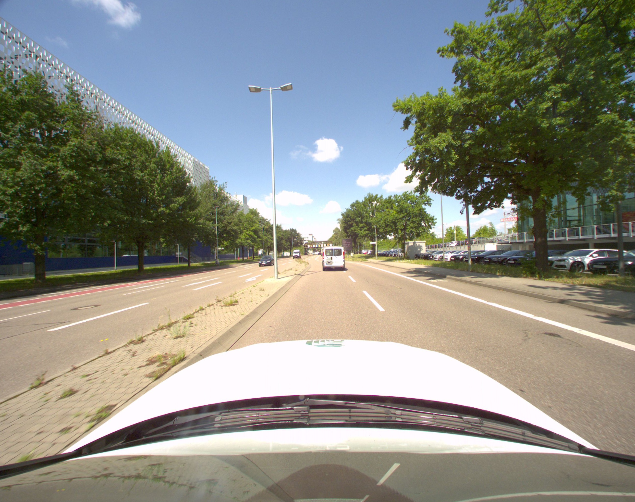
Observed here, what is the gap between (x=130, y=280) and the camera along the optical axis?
22702 mm

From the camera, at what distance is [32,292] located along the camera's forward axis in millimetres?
15994

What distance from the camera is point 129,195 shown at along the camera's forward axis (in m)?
24.5

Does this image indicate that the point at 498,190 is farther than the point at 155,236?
No

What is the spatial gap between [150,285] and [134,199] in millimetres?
13704

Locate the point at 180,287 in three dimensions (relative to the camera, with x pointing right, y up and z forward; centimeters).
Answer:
(-800, -214, 1346)

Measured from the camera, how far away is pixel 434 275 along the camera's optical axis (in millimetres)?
14791

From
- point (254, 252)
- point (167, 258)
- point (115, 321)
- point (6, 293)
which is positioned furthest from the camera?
point (254, 252)

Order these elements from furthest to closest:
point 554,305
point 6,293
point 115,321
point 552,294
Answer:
1. point 6,293
2. point 552,294
3. point 554,305
4. point 115,321

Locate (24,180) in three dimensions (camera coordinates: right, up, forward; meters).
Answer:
(-19.03, 4.38, 15.22)

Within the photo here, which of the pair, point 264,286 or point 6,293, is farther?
point 6,293

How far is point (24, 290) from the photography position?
17.0 meters

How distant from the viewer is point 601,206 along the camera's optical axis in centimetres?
855

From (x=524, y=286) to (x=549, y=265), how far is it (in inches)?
159

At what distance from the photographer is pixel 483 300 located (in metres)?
7.28

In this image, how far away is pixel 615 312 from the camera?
5.59 metres

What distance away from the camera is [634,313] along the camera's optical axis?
525cm

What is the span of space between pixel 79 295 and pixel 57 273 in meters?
25.3

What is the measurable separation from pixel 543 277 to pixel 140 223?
2884cm

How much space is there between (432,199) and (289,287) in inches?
959

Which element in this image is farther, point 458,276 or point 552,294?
point 458,276

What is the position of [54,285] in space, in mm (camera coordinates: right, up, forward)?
(-21449, -2879, 19088)

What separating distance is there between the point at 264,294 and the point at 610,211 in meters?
12.6
